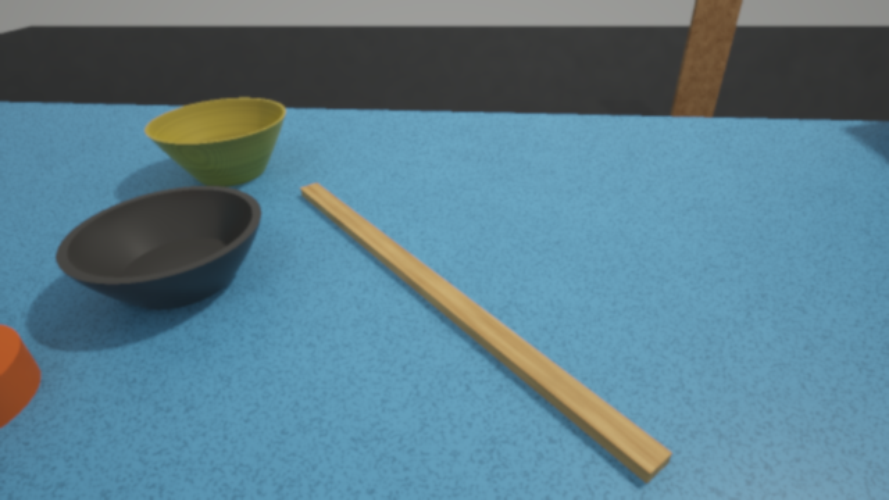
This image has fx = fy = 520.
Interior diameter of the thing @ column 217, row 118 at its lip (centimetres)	9.1
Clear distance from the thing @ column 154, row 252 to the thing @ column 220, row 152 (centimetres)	4.2
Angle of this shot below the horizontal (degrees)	33
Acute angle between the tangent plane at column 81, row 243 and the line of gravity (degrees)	24
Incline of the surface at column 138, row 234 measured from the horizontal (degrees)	56
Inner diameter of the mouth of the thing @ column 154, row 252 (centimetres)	8.6
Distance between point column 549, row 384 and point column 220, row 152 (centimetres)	26.1
